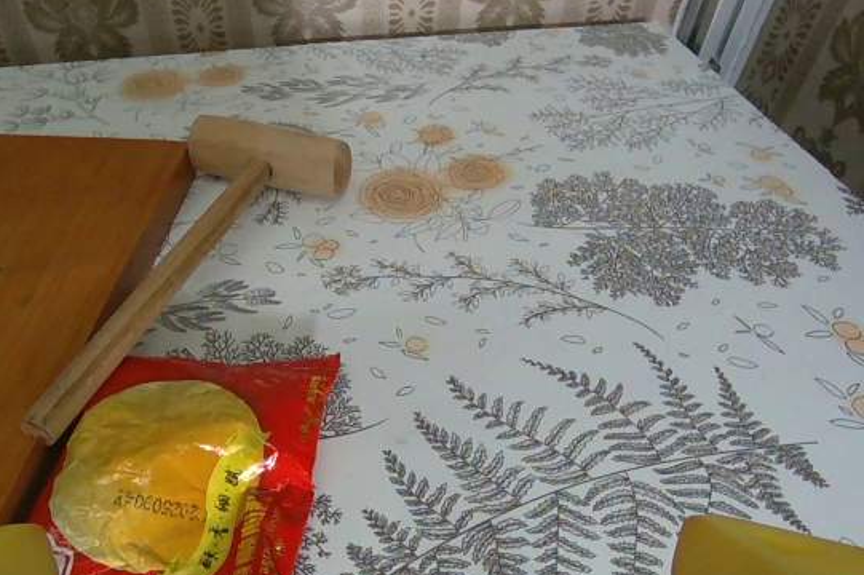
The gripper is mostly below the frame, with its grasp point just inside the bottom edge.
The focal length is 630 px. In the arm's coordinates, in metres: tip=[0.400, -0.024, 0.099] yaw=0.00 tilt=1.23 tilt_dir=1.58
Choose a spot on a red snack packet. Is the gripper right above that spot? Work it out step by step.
Red snack packet: pixel (184, 526)
Going straight down, the gripper lands: below the image
Gap right in the image ≈ -0.050 m
Gap up in the image ≈ 0.039 m
Image right, in the arm's axes = (cos(yaw), sin(yaw)) = (cos(0.00), sin(0.00)) = (1.000, 0.000)
Image up, in the arm's axes = (-sin(yaw), cos(yaw)) = (0.000, 1.000)
Move = gap right × image right + gap up × image up = -0.050 × (1.000, 0.000) + 0.039 × (0.000, 1.000) = (-0.050, 0.039) m
New position = tip + move = (0.400, -0.024) + (-0.050, 0.039) = (0.350, 0.015) m
Length of the move = √((-0.050)² + 0.039²) = 0.063 m
Lined up (within 0.02 m)? 0.063 ≥ 0.02, so no
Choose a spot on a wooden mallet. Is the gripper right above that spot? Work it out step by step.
Wooden mallet: pixel (184, 275)
Going straight down, the gripper lands: below the image
Gap right in the image ≈ -0.066 m
Gap up in the image ≈ 0.133 m
Image right, in the arm's axes = (cos(yaw), sin(yaw)) = (cos(0.00), sin(0.00)) = (1.000, 0.000)
Image up, in the arm's axes = (-sin(yaw), cos(yaw)) = (0.000, 1.000)
Move = gap right × image right + gap up × image up = -0.066 × (1.000, 0.000) + 0.133 × (0.000, 1.000) = (-0.066, 0.133) m
New position = tip + move = (0.400, -0.024) + (-0.066, 0.133) = (0.334, 0.109) m
Length of the move = √((-0.066)² + 0.133²) = 0.148 m
Lined up (within 0.02 m)? 0.148 ≥ 0.02, so no
